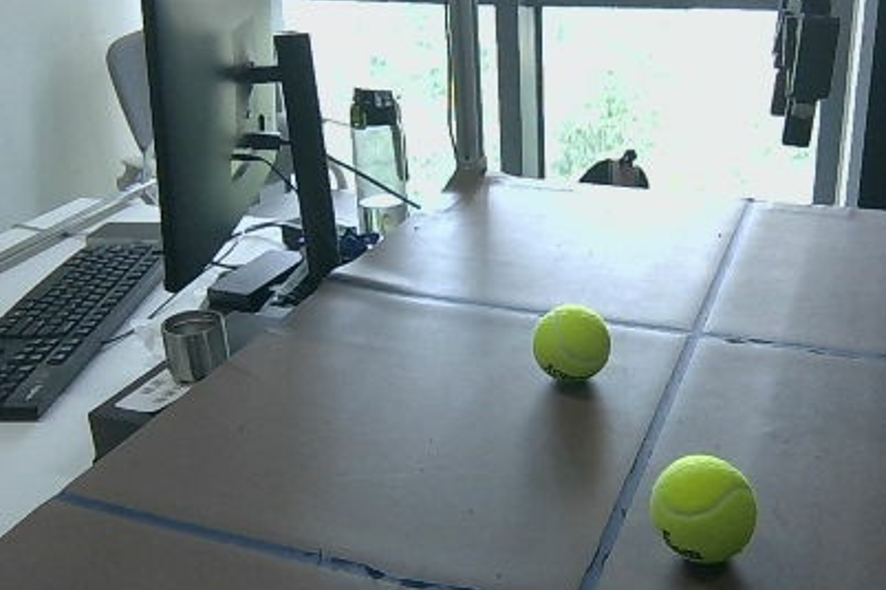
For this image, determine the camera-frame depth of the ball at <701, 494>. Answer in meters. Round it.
0.64 m
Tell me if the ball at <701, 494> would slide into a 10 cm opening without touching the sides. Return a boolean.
true
